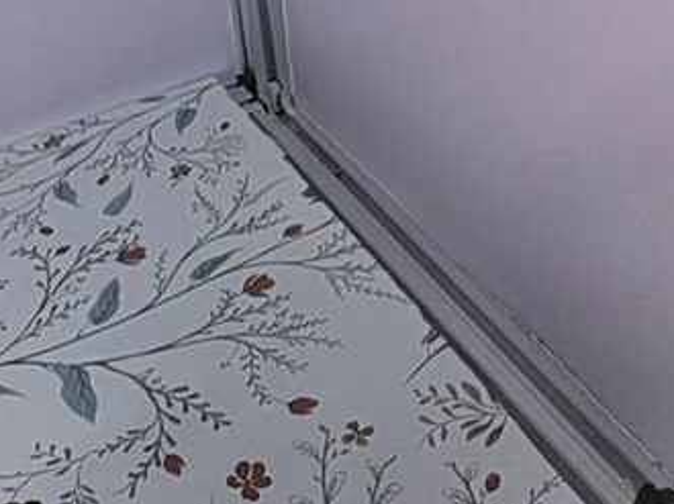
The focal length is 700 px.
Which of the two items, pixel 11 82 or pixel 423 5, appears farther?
pixel 11 82

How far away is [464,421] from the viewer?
265 mm

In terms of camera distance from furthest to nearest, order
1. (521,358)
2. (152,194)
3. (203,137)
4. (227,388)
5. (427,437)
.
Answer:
(203,137) → (152,194) → (521,358) → (227,388) → (427,437)

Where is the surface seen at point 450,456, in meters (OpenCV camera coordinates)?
(0.042, 0.077, 0.254)

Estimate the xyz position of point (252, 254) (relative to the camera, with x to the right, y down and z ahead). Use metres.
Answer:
(-0.042, 0.001, 0.345)

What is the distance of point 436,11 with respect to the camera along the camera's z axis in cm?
31.9

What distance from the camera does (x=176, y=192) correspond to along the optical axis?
15.26 inches

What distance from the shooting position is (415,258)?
0.40 meters

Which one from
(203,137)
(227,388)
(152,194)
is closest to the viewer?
(227,388)

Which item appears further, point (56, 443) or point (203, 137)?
point (203, 137)

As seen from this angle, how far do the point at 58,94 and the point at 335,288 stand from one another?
0.28 m

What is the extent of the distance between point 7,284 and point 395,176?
0.23m

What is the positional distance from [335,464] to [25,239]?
224 mm

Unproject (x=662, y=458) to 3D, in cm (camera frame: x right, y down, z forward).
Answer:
(14.0, 9.1, 27.1)

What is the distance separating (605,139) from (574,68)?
3.0 centimetres

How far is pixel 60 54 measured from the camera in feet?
1.47

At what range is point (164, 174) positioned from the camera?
15.79 inches

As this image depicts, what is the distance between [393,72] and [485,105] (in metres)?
0.08

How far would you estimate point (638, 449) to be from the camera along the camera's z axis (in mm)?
269

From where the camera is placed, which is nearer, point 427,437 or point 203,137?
point 427,437

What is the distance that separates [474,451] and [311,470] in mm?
62

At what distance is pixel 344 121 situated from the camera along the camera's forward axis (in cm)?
46.1

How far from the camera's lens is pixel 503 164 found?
319mm
